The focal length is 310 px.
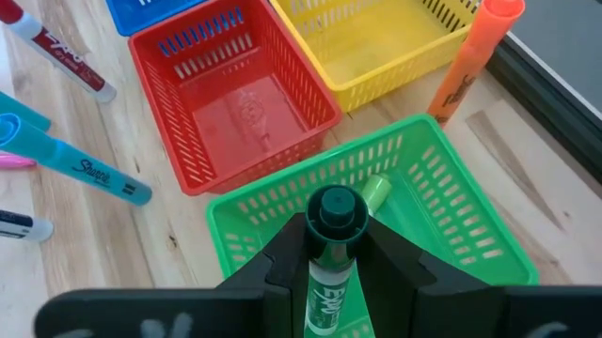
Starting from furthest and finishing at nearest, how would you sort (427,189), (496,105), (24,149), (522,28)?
(522,28)
(496,105)
(427,189)
(24,149)

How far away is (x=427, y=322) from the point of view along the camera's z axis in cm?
5.6

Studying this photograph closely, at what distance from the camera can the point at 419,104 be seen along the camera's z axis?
259mm

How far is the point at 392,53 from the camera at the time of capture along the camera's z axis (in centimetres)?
27.4

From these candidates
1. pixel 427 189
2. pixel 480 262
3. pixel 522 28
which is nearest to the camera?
pixel 480 262

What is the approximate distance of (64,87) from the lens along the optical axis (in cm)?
30.5

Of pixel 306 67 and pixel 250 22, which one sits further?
pixel 250 22

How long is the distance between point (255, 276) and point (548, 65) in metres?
0.314

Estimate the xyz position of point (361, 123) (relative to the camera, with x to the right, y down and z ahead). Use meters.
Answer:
(0.051, -0.040, 0.258)

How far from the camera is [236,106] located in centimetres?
27.3

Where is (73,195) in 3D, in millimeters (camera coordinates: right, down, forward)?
(-196, 22, 260)

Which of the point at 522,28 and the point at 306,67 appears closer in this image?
the point at 306,67

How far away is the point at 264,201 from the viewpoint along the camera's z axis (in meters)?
0.202

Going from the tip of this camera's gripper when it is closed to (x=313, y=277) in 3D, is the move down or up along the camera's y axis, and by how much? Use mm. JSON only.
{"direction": "down", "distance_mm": 20}

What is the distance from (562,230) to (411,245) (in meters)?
0.207

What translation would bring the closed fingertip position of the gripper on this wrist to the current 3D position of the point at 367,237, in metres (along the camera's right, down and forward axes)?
(0.008, 0.001, -0.022)

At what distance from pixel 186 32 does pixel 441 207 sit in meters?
0.242

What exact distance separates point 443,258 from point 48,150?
0.824ft

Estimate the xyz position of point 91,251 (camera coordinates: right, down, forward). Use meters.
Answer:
(-0.167, 0.064, 0.240)

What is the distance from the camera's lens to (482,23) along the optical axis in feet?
0.485

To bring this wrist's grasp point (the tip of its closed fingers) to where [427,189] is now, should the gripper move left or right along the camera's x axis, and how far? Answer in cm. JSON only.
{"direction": "right", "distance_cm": 7.7}

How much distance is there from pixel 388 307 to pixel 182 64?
10.69 inches

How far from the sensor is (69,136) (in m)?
0.283

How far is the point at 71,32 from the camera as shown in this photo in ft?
1.091

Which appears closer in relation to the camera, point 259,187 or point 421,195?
point 259,187

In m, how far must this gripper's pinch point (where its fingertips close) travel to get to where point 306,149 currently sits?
0.114

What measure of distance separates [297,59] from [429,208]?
14.4cm
